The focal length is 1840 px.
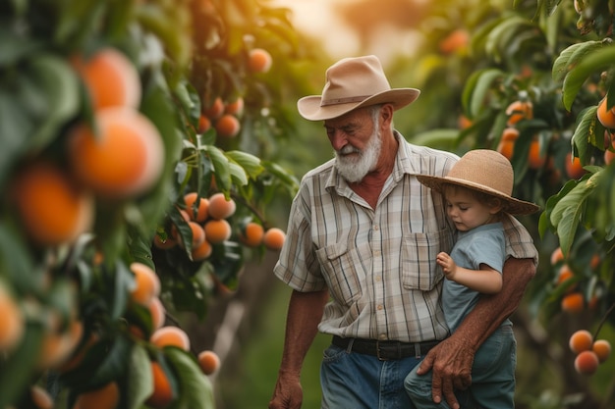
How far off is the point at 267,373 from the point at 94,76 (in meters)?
25.3

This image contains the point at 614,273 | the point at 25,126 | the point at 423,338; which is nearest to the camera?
the point at 25,126

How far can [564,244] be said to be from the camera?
16.4 feet

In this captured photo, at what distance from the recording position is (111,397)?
3.63m

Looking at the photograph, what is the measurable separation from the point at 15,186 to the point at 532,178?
5.98 m

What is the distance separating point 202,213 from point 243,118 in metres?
1.97

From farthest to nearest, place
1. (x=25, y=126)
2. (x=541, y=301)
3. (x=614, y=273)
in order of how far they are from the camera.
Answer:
1. (x=541, y=301)
2. (x=614, y=273)
3. (x=25, y=126)

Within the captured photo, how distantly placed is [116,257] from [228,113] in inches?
195

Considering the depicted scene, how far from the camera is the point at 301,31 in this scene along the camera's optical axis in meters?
12.6

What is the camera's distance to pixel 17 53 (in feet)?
9.03

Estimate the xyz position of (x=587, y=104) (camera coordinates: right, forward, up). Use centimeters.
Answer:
(126, 832, 45)

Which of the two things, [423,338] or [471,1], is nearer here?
[423,338]

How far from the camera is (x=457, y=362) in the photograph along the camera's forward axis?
629cm

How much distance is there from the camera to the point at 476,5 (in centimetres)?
1192

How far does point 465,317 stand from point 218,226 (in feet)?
3.90

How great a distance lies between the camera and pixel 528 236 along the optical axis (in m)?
6.62

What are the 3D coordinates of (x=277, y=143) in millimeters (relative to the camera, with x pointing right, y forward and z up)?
(-161, 9898, 327)

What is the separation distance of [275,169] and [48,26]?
16.2 feet

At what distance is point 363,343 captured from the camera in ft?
22.1

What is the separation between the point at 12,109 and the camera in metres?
2.69

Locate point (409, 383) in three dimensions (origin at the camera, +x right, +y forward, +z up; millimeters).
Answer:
(355, 6437, -627)

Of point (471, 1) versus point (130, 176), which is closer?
point (130, 176)

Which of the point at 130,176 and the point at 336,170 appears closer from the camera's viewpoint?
the point at 130,176
